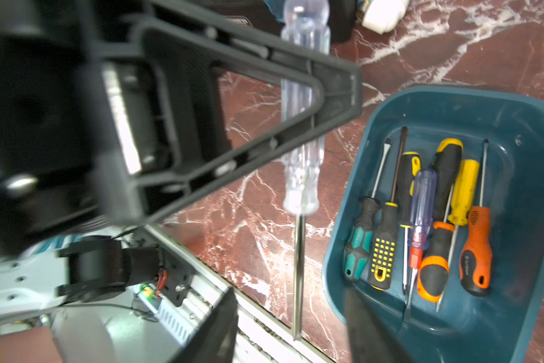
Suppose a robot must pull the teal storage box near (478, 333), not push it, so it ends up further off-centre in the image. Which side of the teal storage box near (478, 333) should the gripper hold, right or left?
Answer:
right
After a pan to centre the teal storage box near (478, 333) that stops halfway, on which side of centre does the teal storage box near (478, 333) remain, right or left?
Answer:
right
